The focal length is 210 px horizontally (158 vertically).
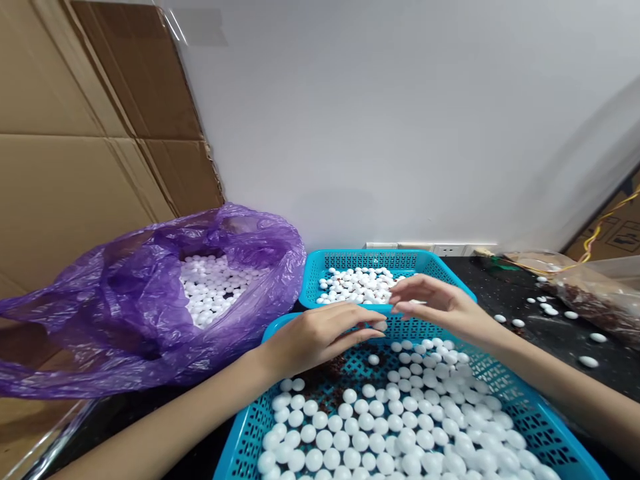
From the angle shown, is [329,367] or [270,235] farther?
[270,235]

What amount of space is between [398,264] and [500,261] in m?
0.258

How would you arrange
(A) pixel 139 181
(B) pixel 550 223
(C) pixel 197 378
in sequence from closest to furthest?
(C) pixel 197 378
(A) pixel 139 181
(B) pixel 550 223

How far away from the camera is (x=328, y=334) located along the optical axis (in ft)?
0.641

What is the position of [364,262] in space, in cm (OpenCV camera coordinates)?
(10.4, 7.0, 49.1)

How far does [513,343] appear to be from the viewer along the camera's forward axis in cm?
19.0

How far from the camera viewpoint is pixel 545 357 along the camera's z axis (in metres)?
0.184

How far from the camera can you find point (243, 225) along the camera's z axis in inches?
19.62

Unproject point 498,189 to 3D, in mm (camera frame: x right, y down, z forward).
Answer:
(405, -152, 448)

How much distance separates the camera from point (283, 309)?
0.309 metres

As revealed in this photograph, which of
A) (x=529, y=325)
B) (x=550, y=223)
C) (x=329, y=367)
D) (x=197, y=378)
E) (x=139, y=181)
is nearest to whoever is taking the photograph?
(x=197, y=378)

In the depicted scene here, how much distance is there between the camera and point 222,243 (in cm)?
39.8

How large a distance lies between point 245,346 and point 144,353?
0.148 meters

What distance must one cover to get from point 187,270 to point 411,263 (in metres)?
0.489

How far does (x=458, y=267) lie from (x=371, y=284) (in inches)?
10.54

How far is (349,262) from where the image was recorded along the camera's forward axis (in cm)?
49.2

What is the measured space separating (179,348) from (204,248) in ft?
0.906

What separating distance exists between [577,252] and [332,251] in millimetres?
634

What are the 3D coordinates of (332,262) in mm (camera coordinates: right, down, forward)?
(30, 69, 493)

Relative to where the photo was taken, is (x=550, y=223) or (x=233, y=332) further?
(x=550, y=223)

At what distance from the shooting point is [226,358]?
0.870ft

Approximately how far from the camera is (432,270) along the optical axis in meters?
0.436
